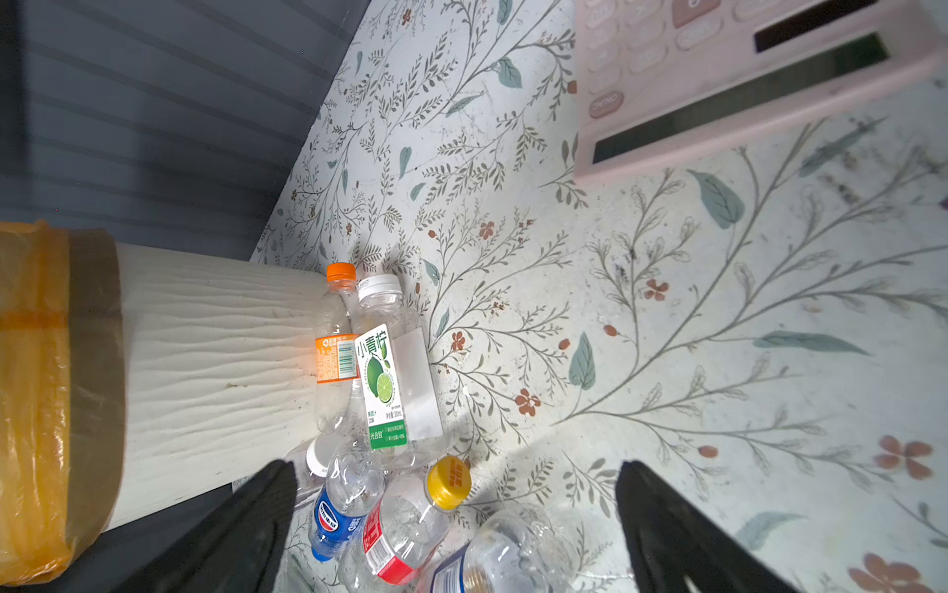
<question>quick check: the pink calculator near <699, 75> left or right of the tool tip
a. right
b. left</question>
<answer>a</answer>
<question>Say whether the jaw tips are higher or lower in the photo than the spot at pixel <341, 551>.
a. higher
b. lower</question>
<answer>a</answer>
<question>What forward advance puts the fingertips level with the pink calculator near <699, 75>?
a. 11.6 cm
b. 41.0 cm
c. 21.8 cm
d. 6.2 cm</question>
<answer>a</answer>
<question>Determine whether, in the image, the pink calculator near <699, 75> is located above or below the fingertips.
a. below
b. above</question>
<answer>b</answer>
